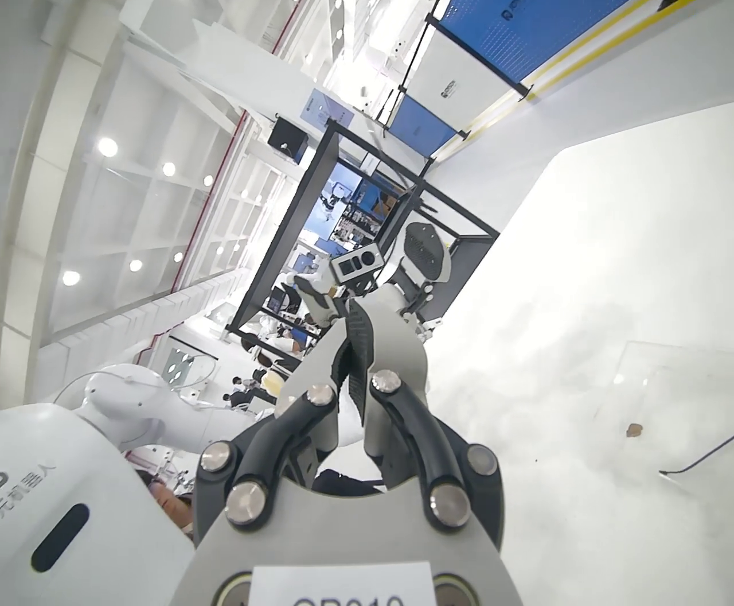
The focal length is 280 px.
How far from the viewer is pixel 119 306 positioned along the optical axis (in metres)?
3.853

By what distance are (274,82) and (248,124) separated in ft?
5.066

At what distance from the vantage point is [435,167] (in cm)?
411.9

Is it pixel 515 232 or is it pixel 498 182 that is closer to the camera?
pixel 515 232

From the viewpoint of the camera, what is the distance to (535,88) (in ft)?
7.613

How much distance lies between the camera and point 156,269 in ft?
13.793

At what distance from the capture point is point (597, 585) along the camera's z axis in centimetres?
18.4

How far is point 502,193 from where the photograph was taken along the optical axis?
77.12 inches

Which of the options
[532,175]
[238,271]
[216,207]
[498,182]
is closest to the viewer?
[532,175]

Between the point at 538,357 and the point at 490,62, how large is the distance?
311.3 cm

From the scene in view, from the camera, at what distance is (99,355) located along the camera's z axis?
3.322 meters

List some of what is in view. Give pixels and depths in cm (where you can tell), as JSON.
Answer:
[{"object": "clear sheet", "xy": [659, 391]}, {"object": "table", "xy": [601, 229], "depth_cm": 34.8}]

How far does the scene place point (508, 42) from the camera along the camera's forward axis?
205.0 cm

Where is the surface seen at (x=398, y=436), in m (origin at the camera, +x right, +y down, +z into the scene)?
(0.012, 0.039, 0.080)

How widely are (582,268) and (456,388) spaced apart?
25.8 centimetres

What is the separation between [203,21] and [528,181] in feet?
10.414

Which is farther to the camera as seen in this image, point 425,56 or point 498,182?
point 425,56

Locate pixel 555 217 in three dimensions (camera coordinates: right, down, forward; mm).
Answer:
(329, -139, 444)
